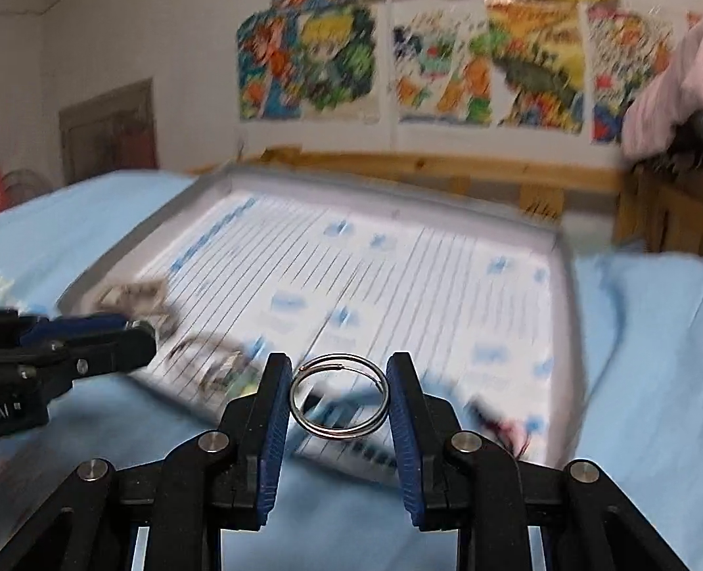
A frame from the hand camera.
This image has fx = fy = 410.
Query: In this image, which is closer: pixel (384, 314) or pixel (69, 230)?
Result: The closer one is pixel (384, 314).
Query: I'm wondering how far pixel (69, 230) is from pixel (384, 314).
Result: Roughly 0.332 metres.
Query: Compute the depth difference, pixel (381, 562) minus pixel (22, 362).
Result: by 0.043 metres
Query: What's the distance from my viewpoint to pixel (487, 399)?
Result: Somewhere near 0.222 metres.
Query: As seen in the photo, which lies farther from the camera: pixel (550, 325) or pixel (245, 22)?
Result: Pixel (245, 22) sits farther back.
